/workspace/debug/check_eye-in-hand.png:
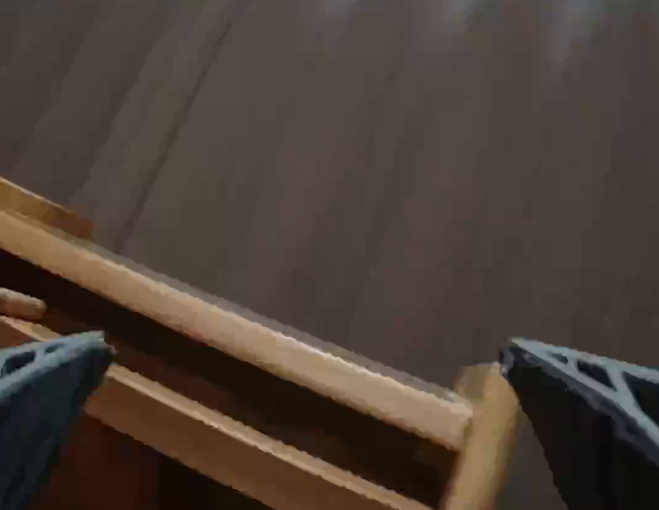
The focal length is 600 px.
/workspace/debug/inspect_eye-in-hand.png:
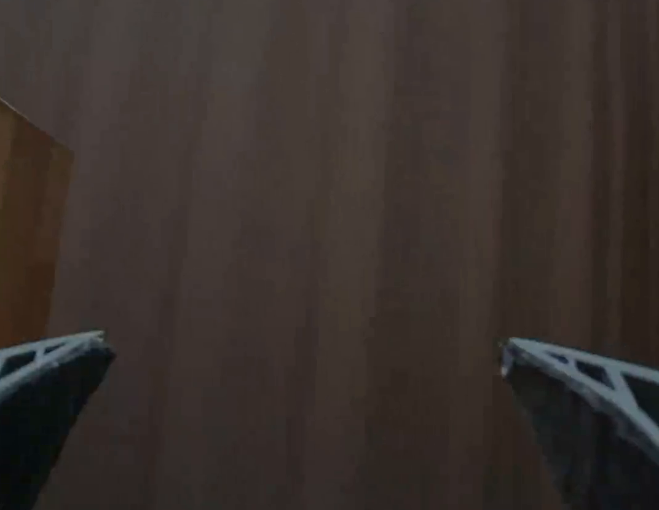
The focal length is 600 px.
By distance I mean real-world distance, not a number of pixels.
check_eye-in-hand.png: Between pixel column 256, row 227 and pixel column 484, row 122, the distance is 48 cm.
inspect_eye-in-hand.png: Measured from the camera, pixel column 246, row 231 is 101 cm away.
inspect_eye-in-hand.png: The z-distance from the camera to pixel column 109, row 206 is 100 cm.
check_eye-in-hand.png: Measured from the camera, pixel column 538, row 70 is 113 cm away.
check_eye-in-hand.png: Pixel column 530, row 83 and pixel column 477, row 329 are 48 cm apart.
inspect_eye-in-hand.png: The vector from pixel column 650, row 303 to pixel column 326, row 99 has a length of 67 cm.
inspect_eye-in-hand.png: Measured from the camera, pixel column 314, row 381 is 99 cm away.
